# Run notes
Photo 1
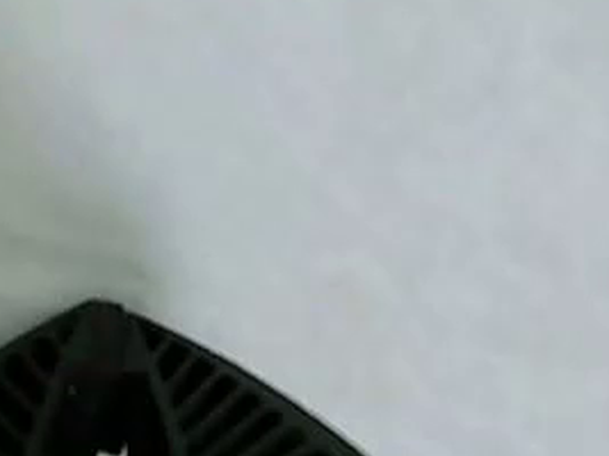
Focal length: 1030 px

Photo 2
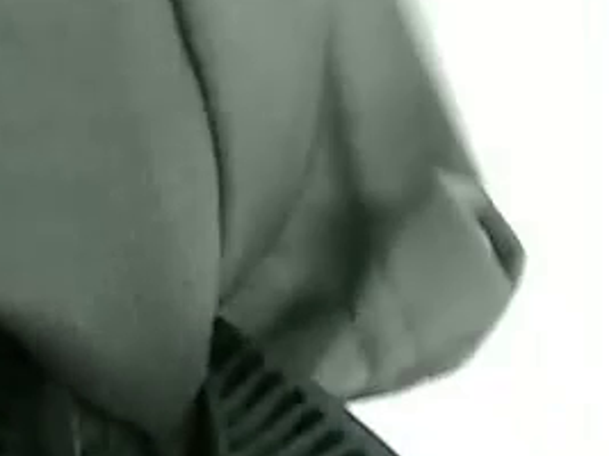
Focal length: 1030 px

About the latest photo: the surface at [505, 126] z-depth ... 211 millimeters
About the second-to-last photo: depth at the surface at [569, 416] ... 135 millimeters
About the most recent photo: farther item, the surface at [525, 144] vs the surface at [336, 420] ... the surface at [525, 144]
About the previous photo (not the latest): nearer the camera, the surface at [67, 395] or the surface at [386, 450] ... the surface at [67, 395]
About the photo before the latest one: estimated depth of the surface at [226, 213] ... 121 millimeters
